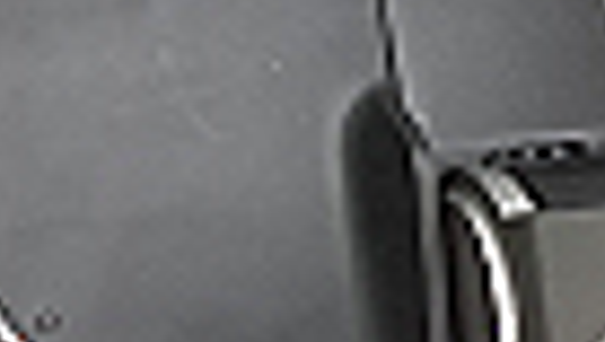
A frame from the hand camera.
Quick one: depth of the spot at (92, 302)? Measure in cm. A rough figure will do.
Roughly 41 cm from the viewpoint.
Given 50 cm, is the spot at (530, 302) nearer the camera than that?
yep
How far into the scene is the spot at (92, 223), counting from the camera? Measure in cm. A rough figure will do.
Close to 41 cm.
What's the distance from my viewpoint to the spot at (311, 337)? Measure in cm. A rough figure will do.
Roughly 41 cm from the viewpoint.
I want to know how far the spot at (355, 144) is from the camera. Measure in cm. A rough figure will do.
Approximately 43 cm.
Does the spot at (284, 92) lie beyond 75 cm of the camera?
nope
